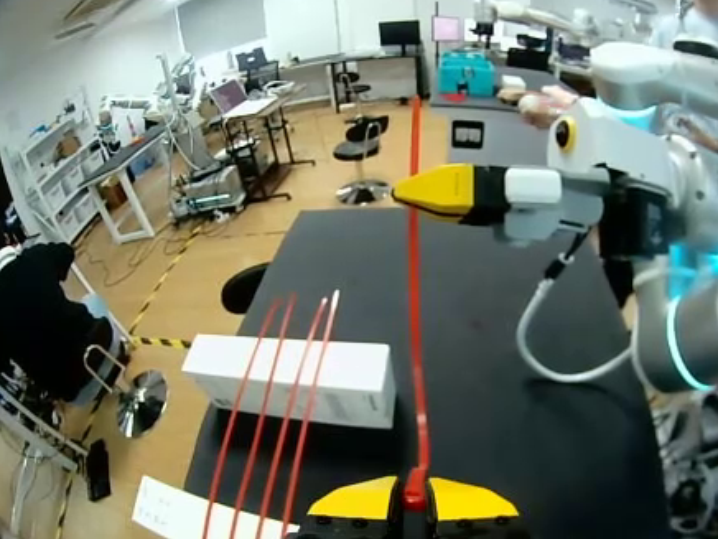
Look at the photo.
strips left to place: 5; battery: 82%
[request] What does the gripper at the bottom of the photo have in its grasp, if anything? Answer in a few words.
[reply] The end of a long red strip
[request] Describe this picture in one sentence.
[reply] A robot's gripper with yellow fingertips is over a black table in a lab, with thin red strips resting across a white box and another robot arm on the right.
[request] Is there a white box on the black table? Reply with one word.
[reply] Yes
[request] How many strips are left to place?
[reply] There are 5 strips left to place.
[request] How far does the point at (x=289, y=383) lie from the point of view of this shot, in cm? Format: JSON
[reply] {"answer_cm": 37.9}
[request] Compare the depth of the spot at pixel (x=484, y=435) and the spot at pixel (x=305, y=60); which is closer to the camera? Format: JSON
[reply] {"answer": "spot at pixel (x=484, y=435)"}
